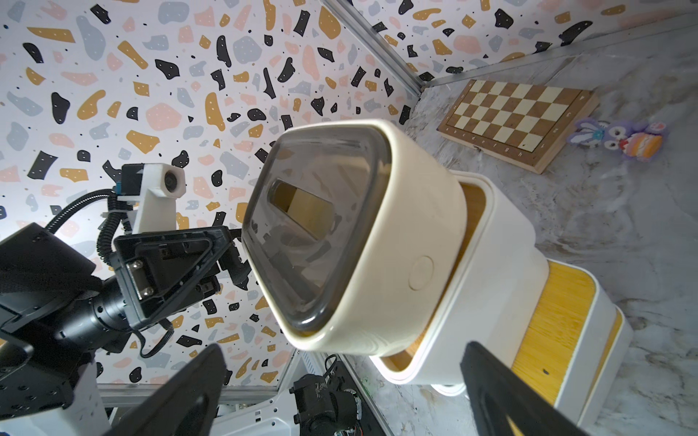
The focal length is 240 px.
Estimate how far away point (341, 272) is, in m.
0.107
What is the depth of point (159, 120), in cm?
52.4
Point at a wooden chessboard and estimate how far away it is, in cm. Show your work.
Position in the image: (512, 120)
Edge pixels: (501, 159), (529, 85)
Apparent size = sqrt((529 - 501)^2 + (159 - 85)^2) = 79 px
Real size: about 13.2 cm
Distance from the camera = focal length * real size / apparent size = 240 * 13.2 / 79 = 40.1 cm
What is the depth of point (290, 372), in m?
0.773
